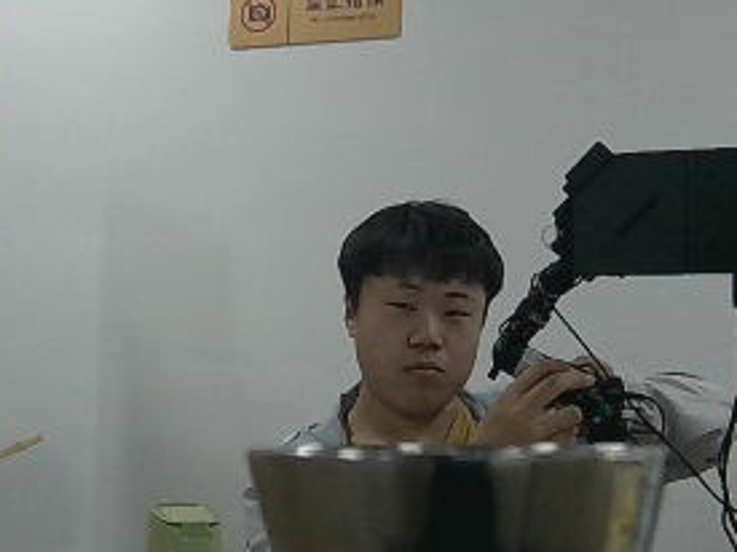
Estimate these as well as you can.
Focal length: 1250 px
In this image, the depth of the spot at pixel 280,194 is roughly 272.3 centimetres.
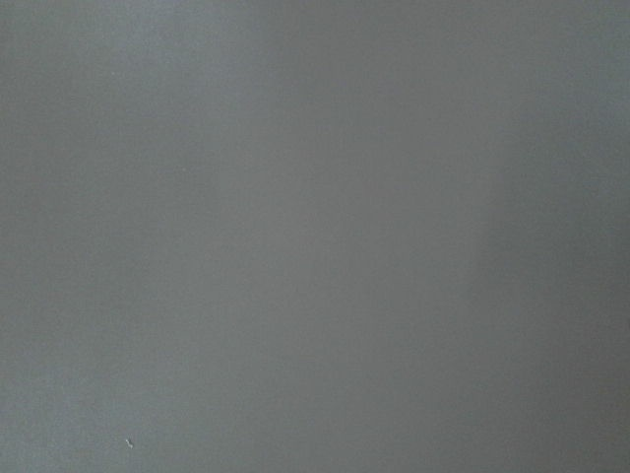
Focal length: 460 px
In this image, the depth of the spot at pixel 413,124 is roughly 32.6 centimetres.
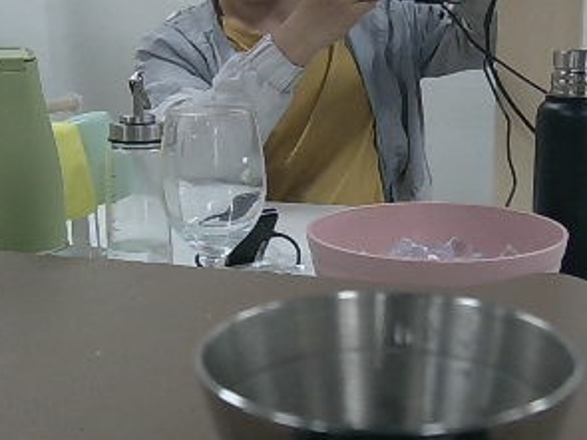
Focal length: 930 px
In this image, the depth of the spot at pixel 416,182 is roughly 147.7 centimetres.
